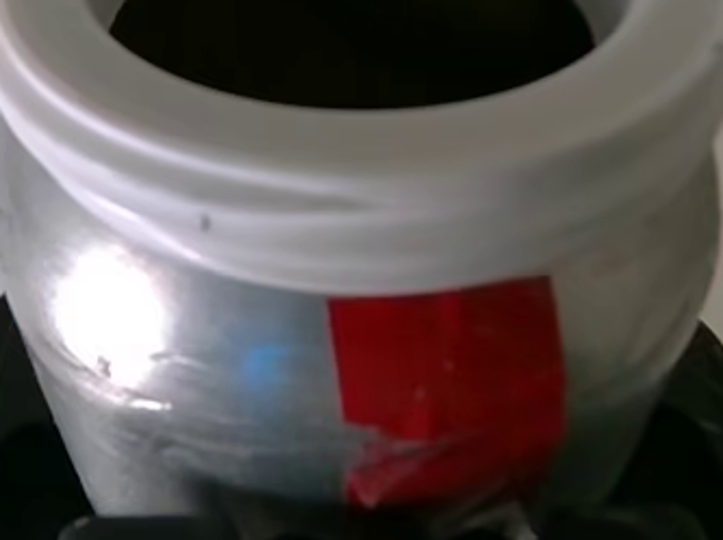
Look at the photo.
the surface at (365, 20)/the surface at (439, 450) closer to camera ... The surface at (439, 450).
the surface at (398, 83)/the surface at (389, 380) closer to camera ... The surface at (389, 380).
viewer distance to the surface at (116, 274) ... 6 cm.
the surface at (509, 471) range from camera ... 7 cm.
